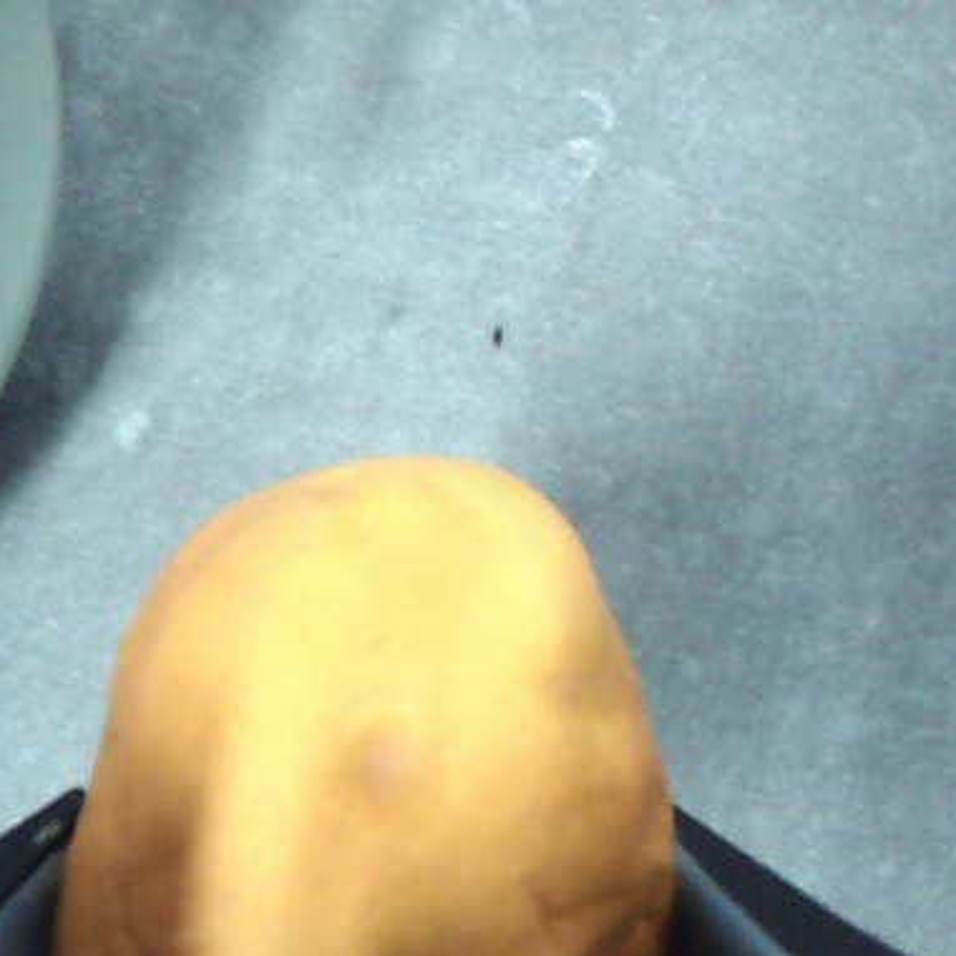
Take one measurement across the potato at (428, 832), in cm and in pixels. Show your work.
Real span ≈ 5.5 cm
Opposite edges: (76, 832), (672, 832)
Span in pixels = 672 - 76 = 596 px
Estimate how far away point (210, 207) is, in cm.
27.2
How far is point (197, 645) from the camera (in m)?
0.095
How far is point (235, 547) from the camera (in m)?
0.101
